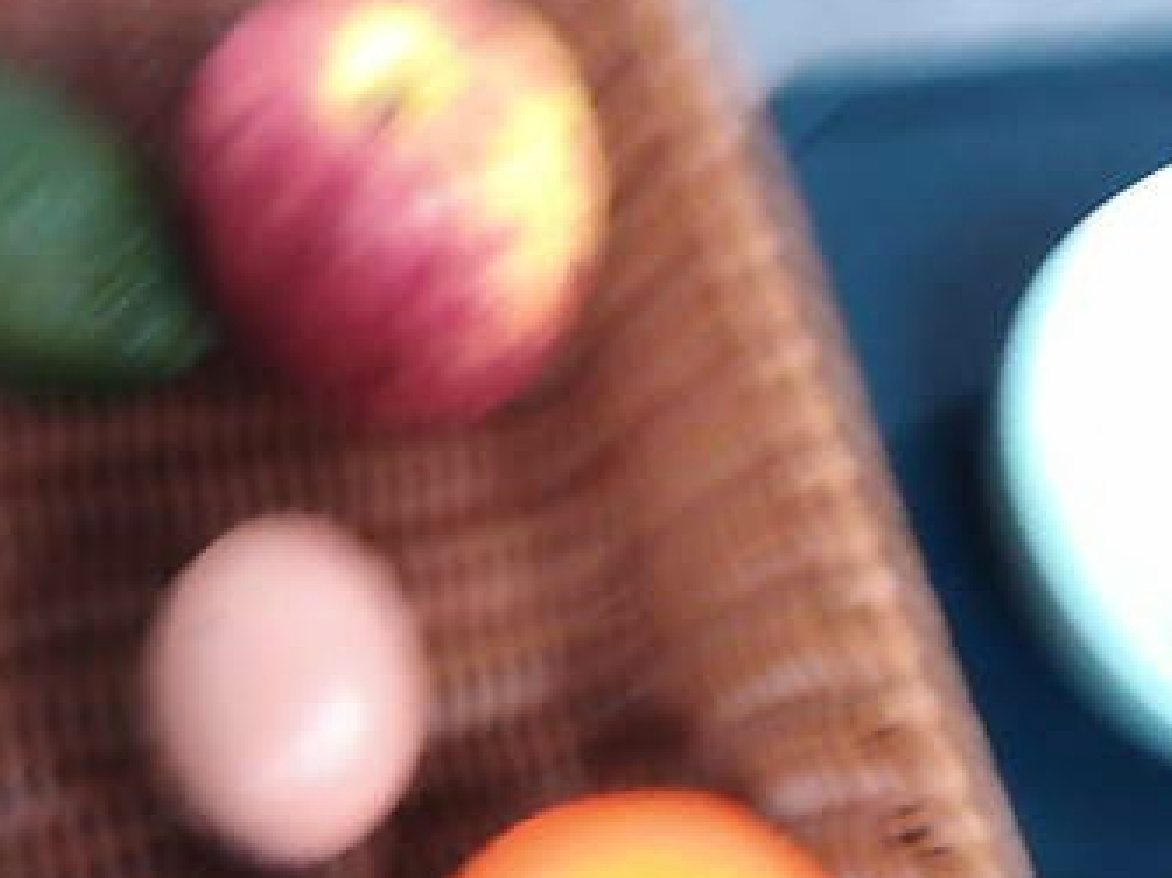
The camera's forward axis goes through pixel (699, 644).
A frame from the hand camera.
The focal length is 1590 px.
[request] With the camera at the origin and axes x right, y down, z forward, what are the coordinates of the tan egg in centimetres?
[reply] -6.8, 0.0, 26.0
[request] Where would the red-yellow apple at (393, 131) be in the camera's coordinate system (x right, y down, z forward)? Give x, y, z in centimetres.
[reply] -4.9, -8.3, 25.8
